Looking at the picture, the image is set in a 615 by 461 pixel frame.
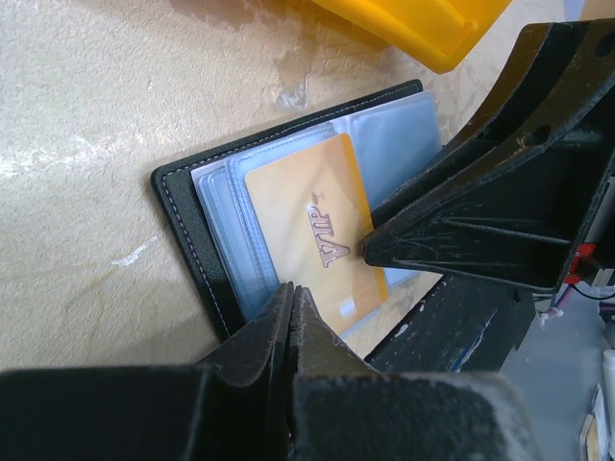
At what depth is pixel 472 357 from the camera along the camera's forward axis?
0.925 feet

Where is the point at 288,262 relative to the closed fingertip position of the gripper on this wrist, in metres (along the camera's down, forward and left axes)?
(-0.013, 0.000, 0.002)

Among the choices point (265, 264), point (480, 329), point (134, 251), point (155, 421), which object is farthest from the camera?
point (480, 329)

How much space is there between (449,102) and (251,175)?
7.87 inches

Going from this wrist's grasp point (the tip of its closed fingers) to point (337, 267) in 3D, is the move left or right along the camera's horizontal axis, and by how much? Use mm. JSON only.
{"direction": "right", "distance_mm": 19}

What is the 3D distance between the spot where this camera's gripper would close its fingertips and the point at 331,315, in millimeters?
25

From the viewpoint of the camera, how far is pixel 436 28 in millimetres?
183

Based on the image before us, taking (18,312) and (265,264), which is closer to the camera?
(18,312)

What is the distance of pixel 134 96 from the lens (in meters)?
0.122

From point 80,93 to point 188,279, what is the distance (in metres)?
0.068

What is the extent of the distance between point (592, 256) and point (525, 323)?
0.243 meters

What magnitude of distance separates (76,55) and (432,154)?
16.7cm

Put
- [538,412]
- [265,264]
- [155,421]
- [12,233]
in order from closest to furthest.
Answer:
[155,421] < [12,233] < [265,264] < [538,412]

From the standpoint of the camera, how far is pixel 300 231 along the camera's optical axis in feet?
0.493

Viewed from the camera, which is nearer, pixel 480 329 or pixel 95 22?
pixel 95 22

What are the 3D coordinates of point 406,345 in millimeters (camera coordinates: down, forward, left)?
(68, 227, -57)

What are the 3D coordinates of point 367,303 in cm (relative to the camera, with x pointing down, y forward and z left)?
(3.3, 17.8, -2.6)

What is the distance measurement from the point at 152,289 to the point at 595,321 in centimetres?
70.4

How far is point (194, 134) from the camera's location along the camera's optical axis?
0.137 metres

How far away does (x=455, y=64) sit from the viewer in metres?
0.207

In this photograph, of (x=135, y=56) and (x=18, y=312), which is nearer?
(x=18, y=312)

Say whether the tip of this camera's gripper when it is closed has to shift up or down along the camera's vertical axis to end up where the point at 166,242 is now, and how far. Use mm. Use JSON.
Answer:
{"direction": "up", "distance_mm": 21}

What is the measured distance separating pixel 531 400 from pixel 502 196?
1.086 ft

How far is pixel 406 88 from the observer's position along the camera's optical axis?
225 millimetres

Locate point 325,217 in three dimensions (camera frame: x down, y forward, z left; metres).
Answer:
(-0.007, 0.157, -0.005)

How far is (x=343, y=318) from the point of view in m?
0.169

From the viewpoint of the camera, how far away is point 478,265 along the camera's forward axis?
0.530ft
